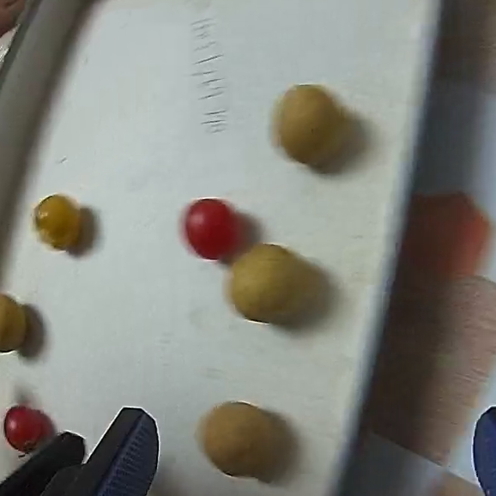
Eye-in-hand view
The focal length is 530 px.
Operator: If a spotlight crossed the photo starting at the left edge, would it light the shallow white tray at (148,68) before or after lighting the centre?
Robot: before
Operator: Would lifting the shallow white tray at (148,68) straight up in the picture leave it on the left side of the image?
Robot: yes
